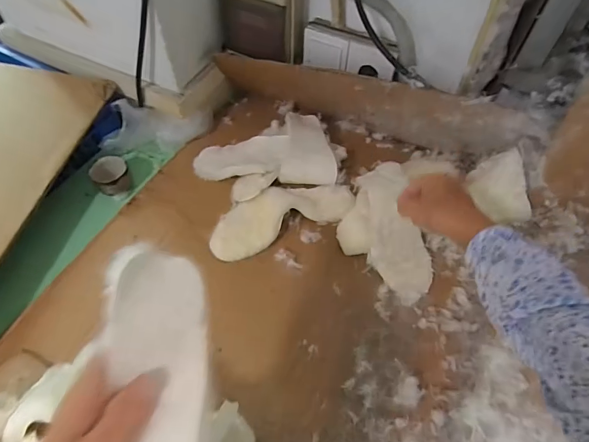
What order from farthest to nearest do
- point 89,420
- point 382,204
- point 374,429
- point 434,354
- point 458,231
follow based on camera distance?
point 382,204 > point 434,354 > point 374,429 > point 458,231 > point 89,420

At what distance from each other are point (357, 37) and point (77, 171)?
552mm

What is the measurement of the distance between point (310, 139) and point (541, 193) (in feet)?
1.228

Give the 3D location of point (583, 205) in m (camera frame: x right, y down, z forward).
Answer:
(0.428, -0.023, 0.575)

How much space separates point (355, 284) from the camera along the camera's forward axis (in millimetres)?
578

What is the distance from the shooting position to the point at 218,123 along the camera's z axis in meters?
0.794

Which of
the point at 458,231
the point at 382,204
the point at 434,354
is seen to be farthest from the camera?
the point at 382,204

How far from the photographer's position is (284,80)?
2.375ft

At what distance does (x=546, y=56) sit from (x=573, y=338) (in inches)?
17.63

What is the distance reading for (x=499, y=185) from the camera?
582 millimetres

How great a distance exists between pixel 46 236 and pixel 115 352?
20.98 inches

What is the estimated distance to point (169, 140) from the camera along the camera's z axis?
0.730m

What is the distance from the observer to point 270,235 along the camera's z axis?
0.605 m

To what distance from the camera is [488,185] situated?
1.940 ft

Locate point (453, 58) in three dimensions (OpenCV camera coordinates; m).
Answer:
(0.260, -0.266, 0.635)

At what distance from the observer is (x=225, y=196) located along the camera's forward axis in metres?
0.678

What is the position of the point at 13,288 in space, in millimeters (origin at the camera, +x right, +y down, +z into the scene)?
(-465, 112, 644)

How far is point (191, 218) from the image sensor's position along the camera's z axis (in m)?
0.655

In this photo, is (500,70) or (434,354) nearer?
(434,354)

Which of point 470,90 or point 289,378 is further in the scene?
point 470,90

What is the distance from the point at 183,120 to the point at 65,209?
0.872 ft

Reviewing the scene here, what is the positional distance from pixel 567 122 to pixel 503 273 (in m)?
0.366

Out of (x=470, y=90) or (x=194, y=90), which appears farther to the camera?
(x=194, y=90)
